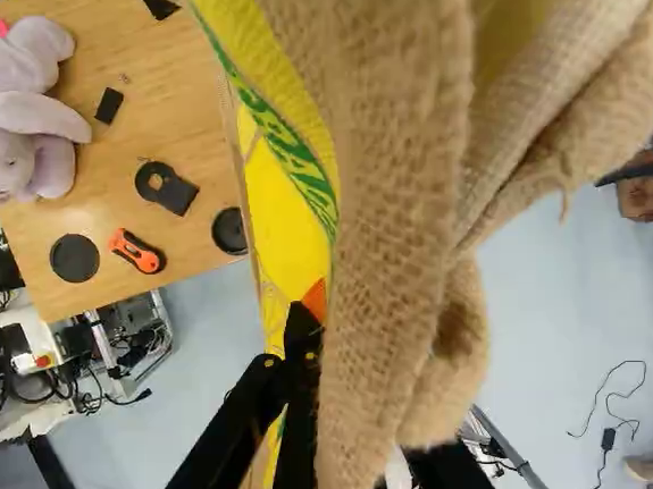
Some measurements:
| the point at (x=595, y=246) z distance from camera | 1274 mm |
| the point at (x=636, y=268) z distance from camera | 1294 mm |
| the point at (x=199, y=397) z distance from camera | 1223 mm |
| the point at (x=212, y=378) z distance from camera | 1221 mm |
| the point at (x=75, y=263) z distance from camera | 499 mm |
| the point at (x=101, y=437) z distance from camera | 1210 mm |
